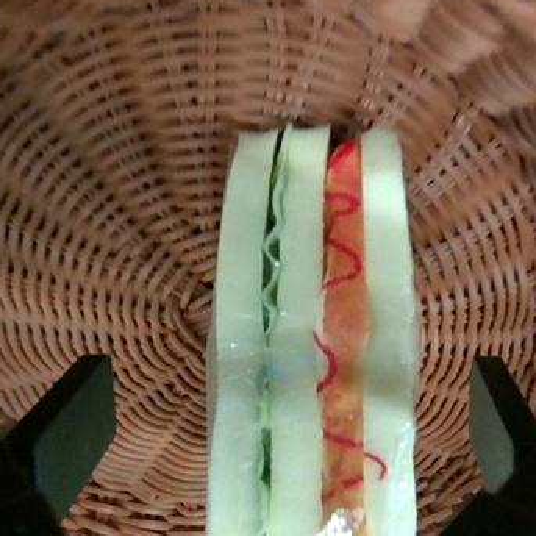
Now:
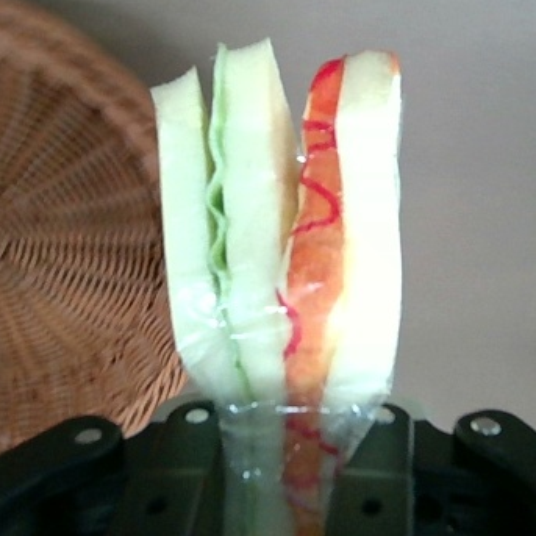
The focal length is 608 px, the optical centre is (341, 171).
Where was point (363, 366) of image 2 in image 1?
moved
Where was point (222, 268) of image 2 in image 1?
moved
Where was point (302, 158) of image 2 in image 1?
moved
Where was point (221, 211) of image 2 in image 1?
moved
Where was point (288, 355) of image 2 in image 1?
moved
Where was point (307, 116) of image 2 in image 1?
moved
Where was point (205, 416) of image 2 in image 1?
on the gripper
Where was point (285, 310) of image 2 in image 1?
moved
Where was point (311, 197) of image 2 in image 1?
moved
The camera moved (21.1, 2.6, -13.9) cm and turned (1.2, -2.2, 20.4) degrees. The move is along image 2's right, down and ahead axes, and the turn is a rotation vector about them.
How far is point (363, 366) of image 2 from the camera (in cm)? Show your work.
In image 1: it moved, so can't triangulate
Estimated depth ≈ 11.2 cm
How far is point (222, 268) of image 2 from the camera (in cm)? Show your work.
In image 1: it moved, so can't triangulate
Estimated depth ≈ 11.8 cm
